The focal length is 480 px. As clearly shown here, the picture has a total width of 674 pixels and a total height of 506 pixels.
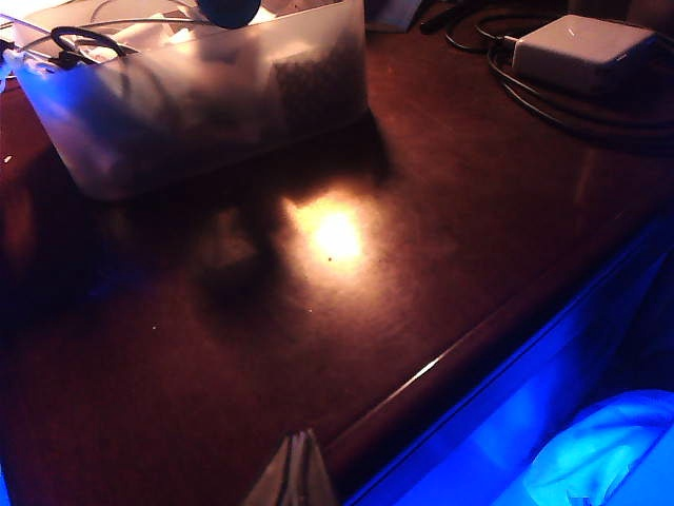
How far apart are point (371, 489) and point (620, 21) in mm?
449

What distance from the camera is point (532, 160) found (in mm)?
308

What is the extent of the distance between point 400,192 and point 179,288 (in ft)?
0.46

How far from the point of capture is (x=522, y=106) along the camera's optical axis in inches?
14.11

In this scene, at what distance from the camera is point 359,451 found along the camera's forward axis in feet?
0.59

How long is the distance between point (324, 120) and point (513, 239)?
16.4cm

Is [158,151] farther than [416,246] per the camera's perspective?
Yes

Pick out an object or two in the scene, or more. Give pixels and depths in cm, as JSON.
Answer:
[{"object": "white adapter", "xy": [580, 47], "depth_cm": 36.2}, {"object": "box", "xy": [212, 117], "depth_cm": 30.5}]

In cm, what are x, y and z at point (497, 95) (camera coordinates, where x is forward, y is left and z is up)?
(37.5, -12.1, 12.2)

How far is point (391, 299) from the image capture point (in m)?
0.23

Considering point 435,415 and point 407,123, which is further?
point 407,123

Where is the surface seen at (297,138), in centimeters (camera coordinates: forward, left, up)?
(34.4, 3.3, 8.1)

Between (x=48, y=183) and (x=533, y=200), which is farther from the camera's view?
(x=48, y=183)

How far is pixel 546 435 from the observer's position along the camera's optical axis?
822 millimetres

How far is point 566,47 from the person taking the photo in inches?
14.33

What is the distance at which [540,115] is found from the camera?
13.58 inches

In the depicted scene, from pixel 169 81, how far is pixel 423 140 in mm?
169

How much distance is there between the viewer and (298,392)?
0.652 ft
